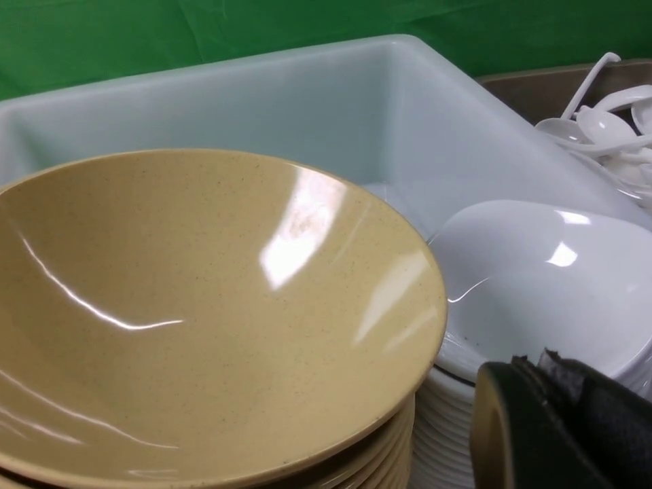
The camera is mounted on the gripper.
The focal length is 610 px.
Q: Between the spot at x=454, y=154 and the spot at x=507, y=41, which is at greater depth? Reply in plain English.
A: For the spot at x=454, y=154 versus the spot at x=507, y=41, the deeper object is the spot at x=507, y=41.
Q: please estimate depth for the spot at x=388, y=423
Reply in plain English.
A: The spot at x=388, y=423 sits 8.6 inches from the camera.
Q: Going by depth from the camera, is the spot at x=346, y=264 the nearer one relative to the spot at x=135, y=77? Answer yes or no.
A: Yes.
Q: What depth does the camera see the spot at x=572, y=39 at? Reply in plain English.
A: The camera's distance to the spot at x=572, y=39 comes out to 24.9 inches.
